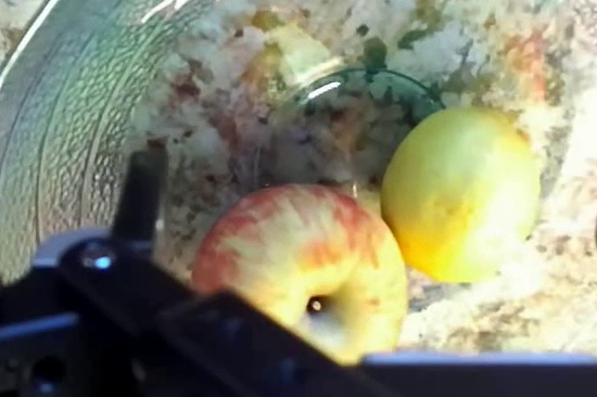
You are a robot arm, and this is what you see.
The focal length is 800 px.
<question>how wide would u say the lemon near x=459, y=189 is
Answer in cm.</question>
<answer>5.9cm or so.</answer>
